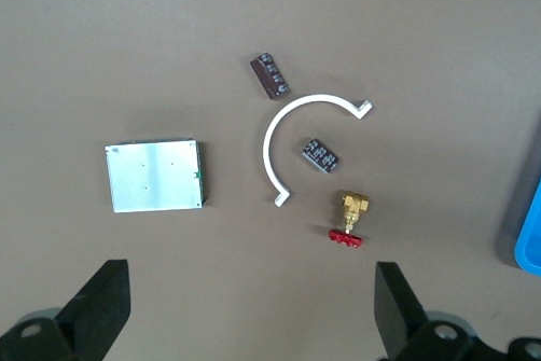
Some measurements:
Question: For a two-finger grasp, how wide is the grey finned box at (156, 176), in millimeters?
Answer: 131 millimeters wide.

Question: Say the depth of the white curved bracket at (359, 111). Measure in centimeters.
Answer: Maybe 58.8 centimeters.

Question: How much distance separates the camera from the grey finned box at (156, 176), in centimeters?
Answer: Roughly 59.1 centimeters.

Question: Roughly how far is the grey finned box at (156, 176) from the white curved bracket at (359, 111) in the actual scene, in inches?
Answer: They're about 11.8 inches apart.

